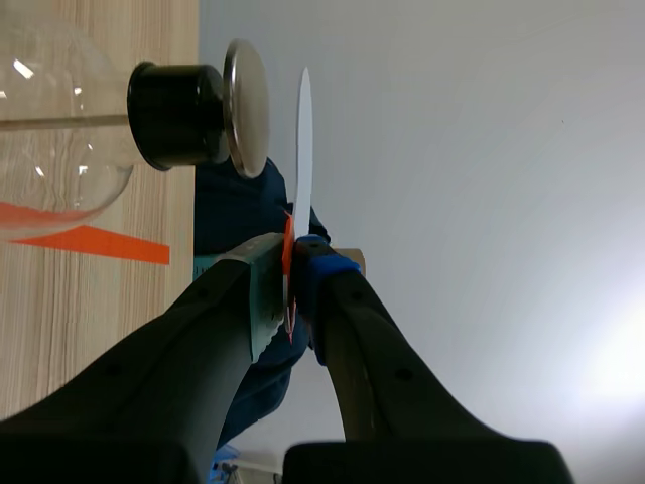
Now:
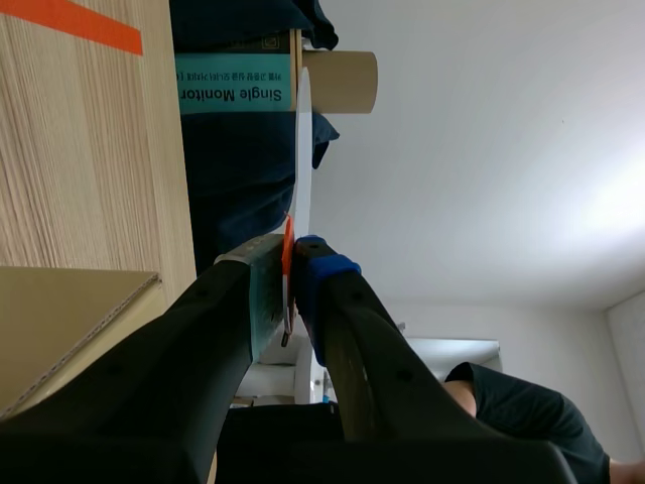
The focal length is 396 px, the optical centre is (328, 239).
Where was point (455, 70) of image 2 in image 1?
[436, 252]
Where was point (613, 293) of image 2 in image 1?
out of view
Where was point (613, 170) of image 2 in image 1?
[604, 336]
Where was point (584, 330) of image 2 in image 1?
out of view
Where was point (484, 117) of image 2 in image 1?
[469, 291]
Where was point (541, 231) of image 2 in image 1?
[550, 401]
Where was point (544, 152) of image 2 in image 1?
[533, 321]
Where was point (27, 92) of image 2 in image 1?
[80, 307]
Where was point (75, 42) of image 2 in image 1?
[121, 264]
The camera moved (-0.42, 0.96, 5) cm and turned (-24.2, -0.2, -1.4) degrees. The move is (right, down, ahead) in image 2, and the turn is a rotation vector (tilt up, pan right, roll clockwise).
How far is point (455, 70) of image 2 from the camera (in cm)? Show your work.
In image 1: (436, 252)
Lens distortion: small
Without the rotation = (436, 252) rotated by (24.2, 0.2, 1.4) degrees = (448, 79)
Parallax in y = 79 - 70 = 9 px, too small to triangulate
Estimated depth: about 100.4 cm
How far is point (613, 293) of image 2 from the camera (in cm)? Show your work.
In image 1: out of view, so can't triangulate
Estimated depth: about 214.9 cm
